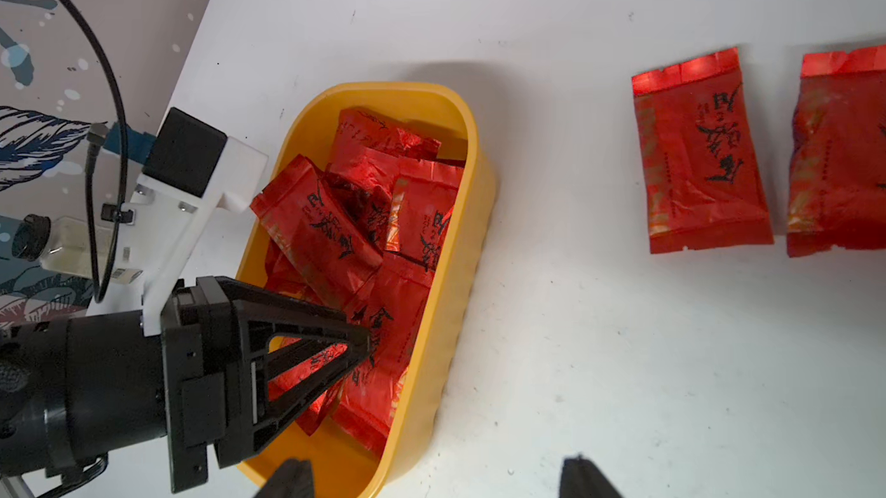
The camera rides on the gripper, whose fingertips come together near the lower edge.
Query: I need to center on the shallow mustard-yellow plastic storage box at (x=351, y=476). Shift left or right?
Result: left
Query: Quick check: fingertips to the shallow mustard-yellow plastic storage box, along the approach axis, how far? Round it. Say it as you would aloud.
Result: eleven centimetres
